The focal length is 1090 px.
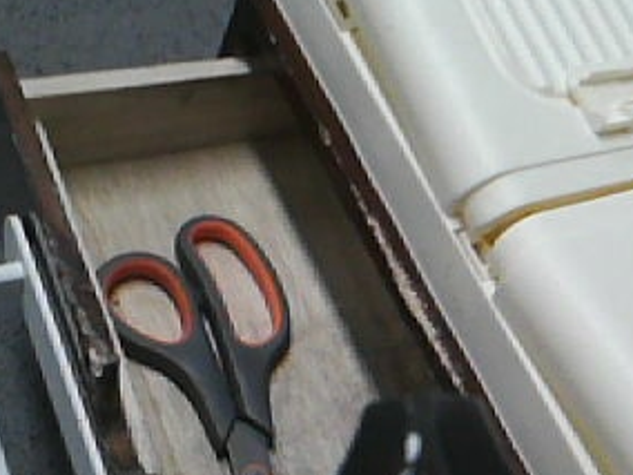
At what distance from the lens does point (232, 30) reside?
48.2 cm

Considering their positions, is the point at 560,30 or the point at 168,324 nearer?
the point at 560,30

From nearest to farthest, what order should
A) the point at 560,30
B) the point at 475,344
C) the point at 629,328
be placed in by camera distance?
the point at 629,328 → the point at 475,344 → the point at 560,30

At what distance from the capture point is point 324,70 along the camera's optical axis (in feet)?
1.40

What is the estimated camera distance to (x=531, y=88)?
0.39 m

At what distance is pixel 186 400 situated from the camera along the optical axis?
0.44 metres

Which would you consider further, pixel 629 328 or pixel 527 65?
pixel 527 65

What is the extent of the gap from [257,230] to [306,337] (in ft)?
0.19

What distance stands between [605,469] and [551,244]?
72mm

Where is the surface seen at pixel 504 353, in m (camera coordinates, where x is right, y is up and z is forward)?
(0.062, -0.038, 0.358)

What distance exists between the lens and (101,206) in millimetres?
481

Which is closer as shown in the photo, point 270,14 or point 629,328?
point 629,328

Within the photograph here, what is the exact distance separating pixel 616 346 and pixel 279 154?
0.790 ft

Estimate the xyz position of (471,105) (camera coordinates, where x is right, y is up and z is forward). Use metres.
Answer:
(0.054, 0.046, 0.375)

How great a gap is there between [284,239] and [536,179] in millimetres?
162

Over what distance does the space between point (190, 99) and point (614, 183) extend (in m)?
0.20

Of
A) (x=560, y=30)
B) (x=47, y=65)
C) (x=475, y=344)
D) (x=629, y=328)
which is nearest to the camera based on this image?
(x=629, y=328)

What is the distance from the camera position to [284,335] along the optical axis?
18.10 inches

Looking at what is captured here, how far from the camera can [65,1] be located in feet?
2.35

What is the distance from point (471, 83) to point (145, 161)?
0.18 meters

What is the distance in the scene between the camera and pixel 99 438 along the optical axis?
14.37 inches

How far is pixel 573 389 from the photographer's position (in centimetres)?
33.4

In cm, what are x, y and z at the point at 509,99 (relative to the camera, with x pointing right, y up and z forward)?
(6.9, 4.9, 38.2)
